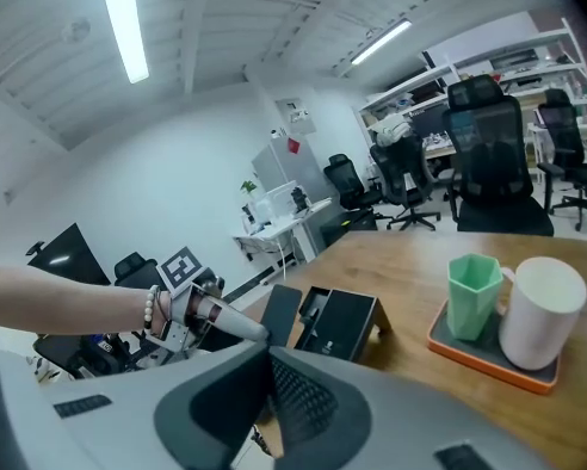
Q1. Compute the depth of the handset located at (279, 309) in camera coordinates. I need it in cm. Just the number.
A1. 24

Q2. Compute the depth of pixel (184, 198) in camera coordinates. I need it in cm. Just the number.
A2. 174

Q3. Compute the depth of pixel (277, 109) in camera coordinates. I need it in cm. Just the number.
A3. 213

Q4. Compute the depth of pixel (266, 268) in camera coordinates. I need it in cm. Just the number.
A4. 221

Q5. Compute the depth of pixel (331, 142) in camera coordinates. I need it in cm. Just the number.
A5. 254

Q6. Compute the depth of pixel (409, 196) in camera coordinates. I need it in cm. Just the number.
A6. 156

